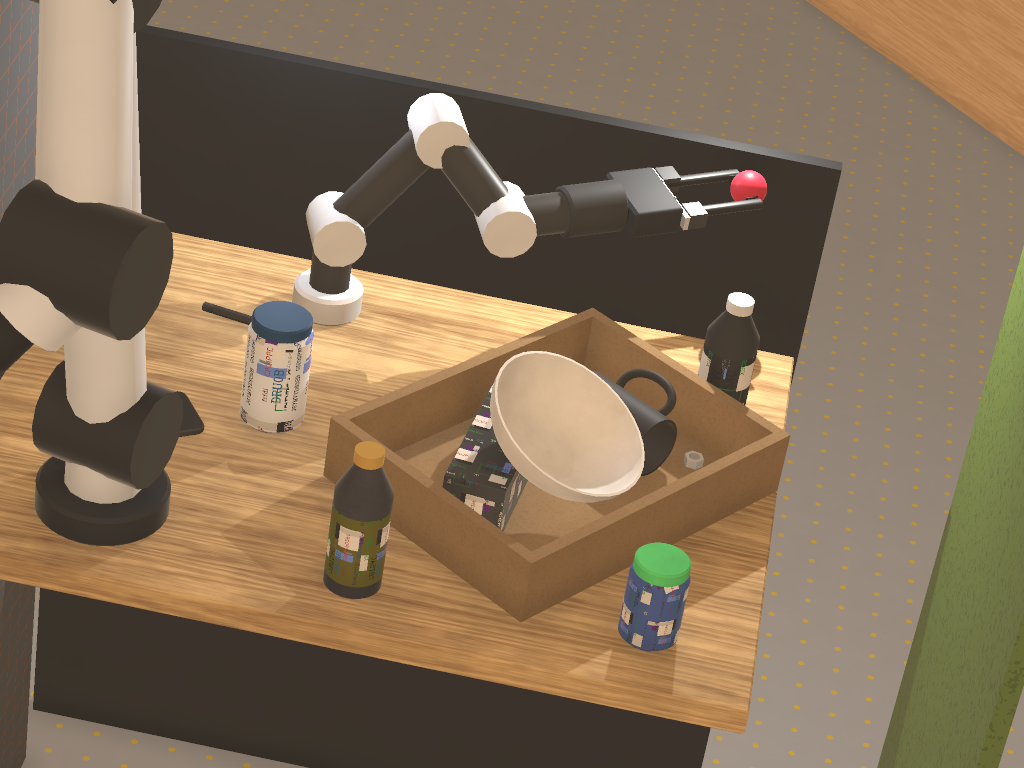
Question: open gripper how much for the bottle at (731, 348)?
a: 4 centimeters
b: 9 centimeters
c: 6 centimeters
d: 3 centimeters
Answer: c: 6 centimeters

Question: I'd like to know the width of the jar at (277, 367).
a: 4 centimeters
b: 1 centimeter
c: 2 centimeters
d: 7 centimeters
Answer: d: 7 centimeters

Question: Among the jar at (277, 367) and the bottle at (731, 348), which one is larger lengthwise?
a: the bottle
b: the jar
Answer: b: the jar

Question: How far into the scene is the bottle at (731, 348), counting from the camera?
a: 218 centimeters
b: 307 centimeters
Answer: b: 307 centimeters

